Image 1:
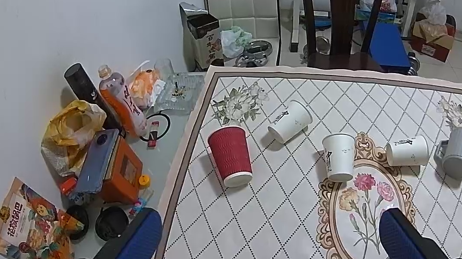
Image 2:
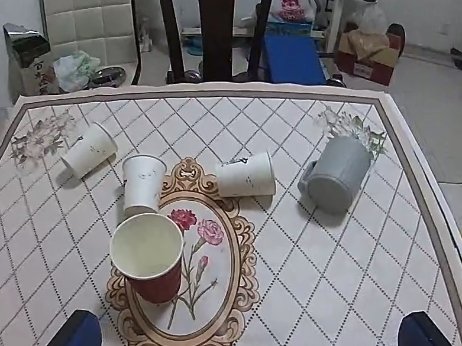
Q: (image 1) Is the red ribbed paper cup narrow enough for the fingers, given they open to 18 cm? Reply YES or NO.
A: YES
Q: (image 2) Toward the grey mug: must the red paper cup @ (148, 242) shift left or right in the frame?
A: right
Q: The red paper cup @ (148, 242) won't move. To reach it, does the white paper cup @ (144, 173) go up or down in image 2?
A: down
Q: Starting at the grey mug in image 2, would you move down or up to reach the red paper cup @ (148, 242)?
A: down
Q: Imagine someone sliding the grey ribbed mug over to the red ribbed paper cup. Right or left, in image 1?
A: left
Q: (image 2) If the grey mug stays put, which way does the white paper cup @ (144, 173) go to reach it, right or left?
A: right
